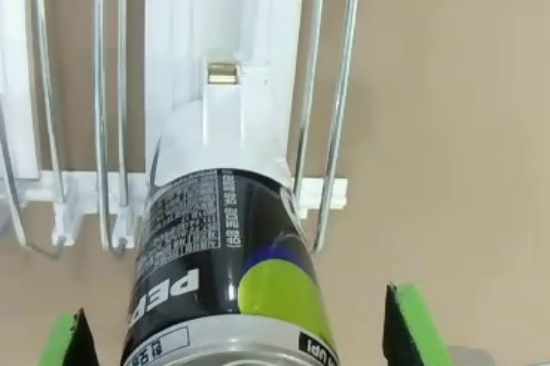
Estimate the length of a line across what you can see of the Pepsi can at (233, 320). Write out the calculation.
True size ≈ 5.1 cm
Edge pixels: (127, 327), (326, 314)
Size in pixels = sqrt((326 - 127)^2 + (327 - 314)^2) = 199 px
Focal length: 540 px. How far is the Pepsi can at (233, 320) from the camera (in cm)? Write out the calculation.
Distance from the camera = focal length * true size / size in pixels = 540 * 5.1 / 199 = 13.8 cm
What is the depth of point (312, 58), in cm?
23.3
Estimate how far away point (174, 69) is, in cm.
22.7
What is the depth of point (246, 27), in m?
0.22
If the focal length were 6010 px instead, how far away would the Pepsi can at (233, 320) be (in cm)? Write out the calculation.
Distance from the camera = focal length * true size / size in pixels = 6010 * 5.1 / 199 = 154.0 cm
